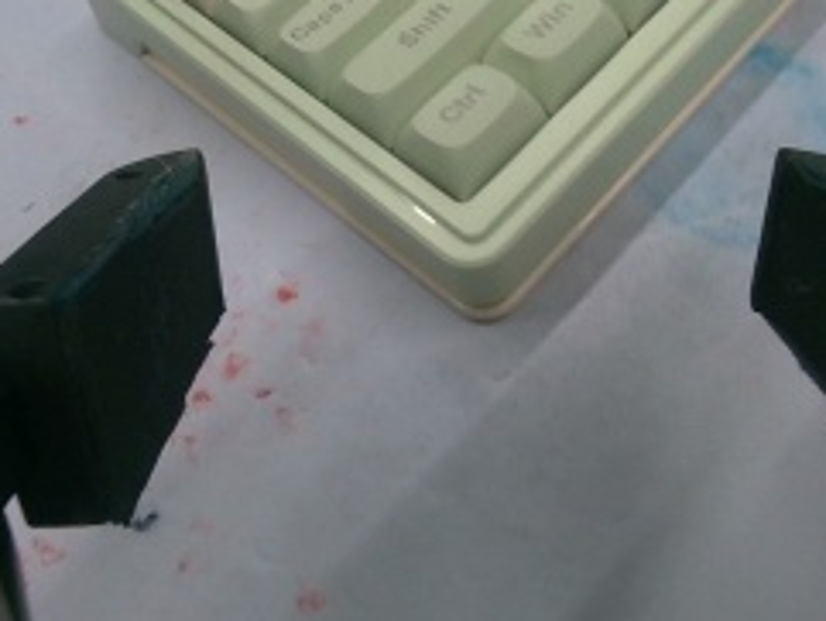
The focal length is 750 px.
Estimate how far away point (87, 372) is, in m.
0.07
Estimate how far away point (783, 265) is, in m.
0.10
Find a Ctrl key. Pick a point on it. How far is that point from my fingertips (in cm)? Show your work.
Where the fingertips would meet: pixel (482, 212), depth ≈ 10.8 cm
Ctrl key: pixel (478, 121), depth ≈ 12.7 cm
Forward = object depth - fingertip depth = 12.7 - 10.8 = 1.9 cm
Right of the fingertips ≈ 0.0 cm
Down from the fingertips ≈ -1.6 cm
Straight-line distance = √(forward² + right² + down²) = √(1.9² + 0.0² + (-1.6)²) = 2.5 cm
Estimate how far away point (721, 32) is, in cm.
14.2
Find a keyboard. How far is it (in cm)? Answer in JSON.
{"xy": [457, 12], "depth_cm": 14.0}
